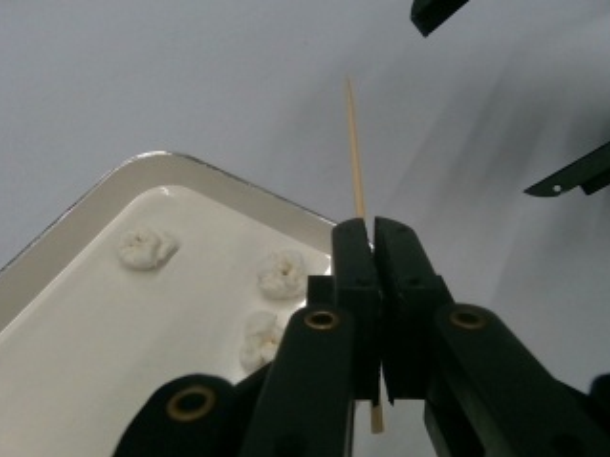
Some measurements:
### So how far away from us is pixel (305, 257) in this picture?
20.0cm.

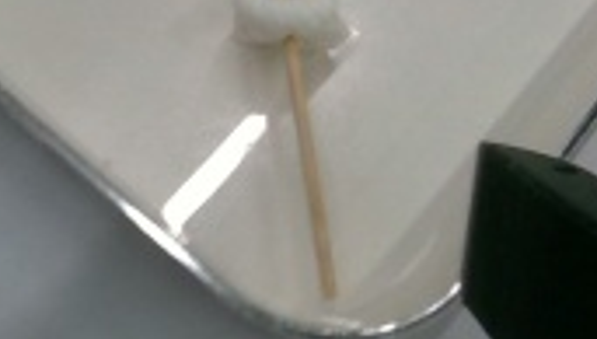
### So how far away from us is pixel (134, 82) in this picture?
15.9cm.

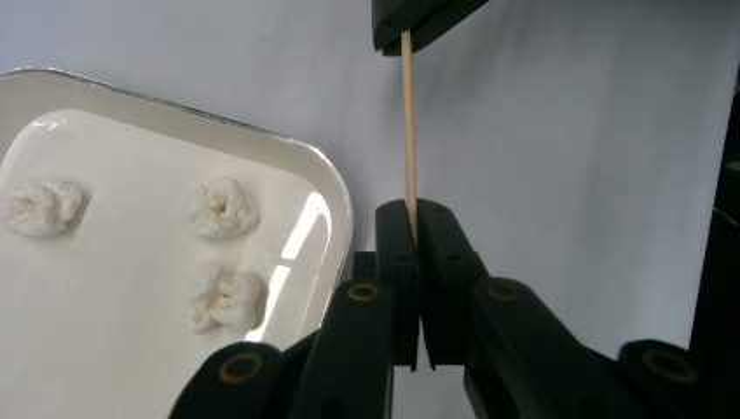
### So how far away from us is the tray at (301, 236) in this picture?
14.2cm.

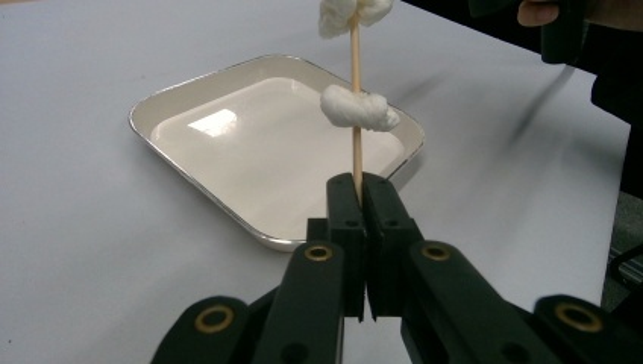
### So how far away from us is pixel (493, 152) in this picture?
26.0cm.

